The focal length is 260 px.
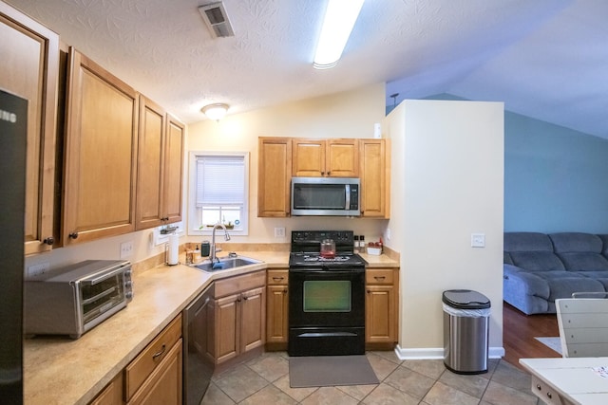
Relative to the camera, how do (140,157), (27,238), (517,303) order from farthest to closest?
(517,303), (140,157), (27,238)

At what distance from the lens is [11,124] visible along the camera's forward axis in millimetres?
594

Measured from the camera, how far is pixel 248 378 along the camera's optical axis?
7.21ft

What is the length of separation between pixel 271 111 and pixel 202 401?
291 centimetres

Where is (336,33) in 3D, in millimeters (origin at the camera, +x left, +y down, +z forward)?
(-236, -1218, 1873)

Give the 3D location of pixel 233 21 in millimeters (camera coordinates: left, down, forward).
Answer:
(430, -1102, 1579)

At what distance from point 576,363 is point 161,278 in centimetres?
250

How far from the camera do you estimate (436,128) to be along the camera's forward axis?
2.54 meters

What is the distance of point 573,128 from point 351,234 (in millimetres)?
4856

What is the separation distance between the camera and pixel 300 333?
2504 millimetres

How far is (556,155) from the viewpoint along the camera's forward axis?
4645 millimetres

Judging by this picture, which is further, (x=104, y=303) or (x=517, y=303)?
(x=517, y=303)

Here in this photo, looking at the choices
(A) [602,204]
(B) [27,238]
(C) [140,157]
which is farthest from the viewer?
(A) [602,204]

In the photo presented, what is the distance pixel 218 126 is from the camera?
3.12m

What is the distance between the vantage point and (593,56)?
2787 millimetres

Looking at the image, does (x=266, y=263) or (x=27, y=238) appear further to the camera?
(x=266, y=263)

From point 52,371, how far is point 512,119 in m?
6.29

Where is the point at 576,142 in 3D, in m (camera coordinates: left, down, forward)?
(-4.88, -1.07, 4.66)

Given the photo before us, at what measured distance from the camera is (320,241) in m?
3.01

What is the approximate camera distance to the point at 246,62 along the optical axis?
6.66 ft

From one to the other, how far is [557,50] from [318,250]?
11.2ft

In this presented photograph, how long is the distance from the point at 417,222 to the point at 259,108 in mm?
2200

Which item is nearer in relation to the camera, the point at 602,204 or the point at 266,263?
the point at 266,263
